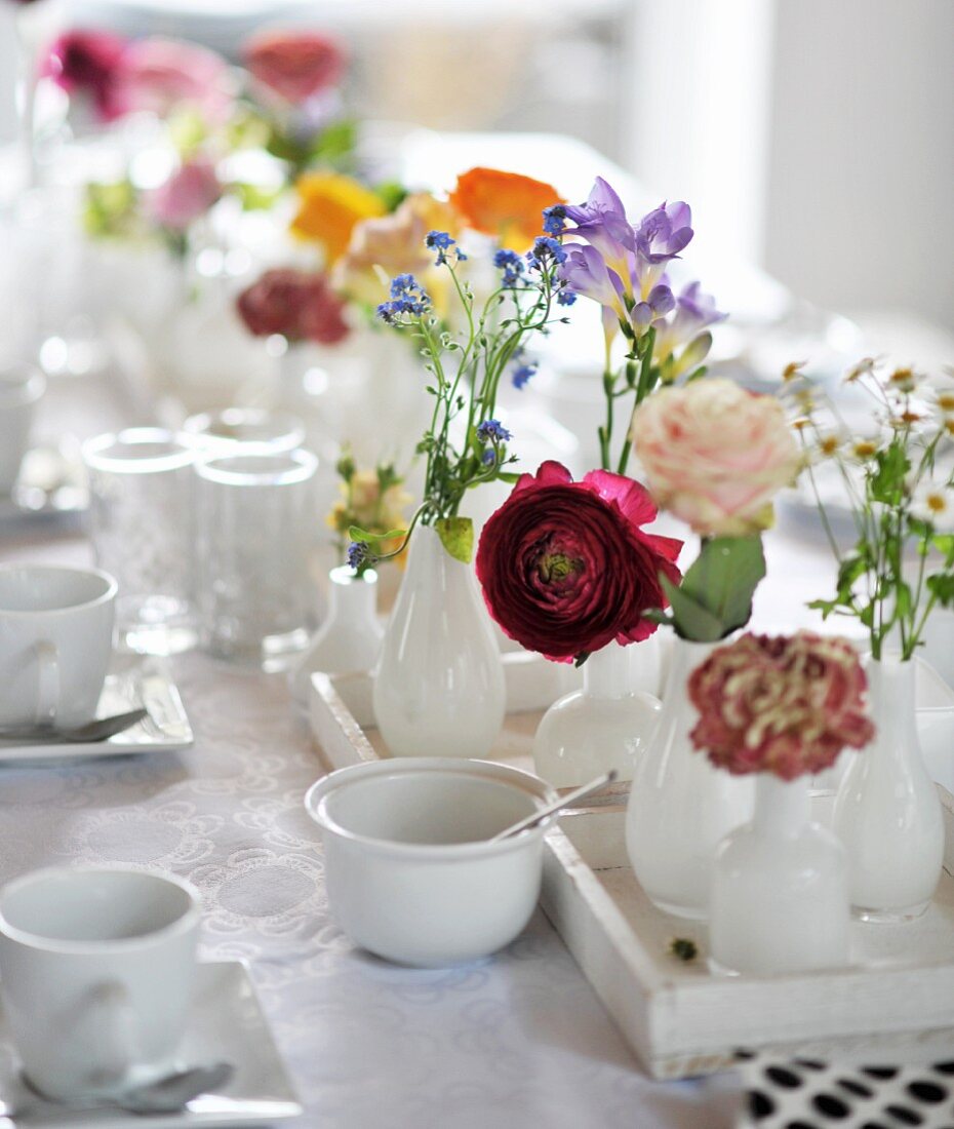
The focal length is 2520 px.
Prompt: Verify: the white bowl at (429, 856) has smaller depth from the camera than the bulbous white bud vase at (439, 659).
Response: Yes.

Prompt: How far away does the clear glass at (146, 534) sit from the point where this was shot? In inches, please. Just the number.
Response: 60.6

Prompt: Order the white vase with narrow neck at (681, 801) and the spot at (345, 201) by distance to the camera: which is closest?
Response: white vase with narrow neck at (681, 801)

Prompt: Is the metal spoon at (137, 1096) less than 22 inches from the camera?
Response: No.

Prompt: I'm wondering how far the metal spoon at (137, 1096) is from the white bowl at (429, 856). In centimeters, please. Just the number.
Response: 16.0

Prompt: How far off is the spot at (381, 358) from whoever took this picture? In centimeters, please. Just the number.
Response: 185.5

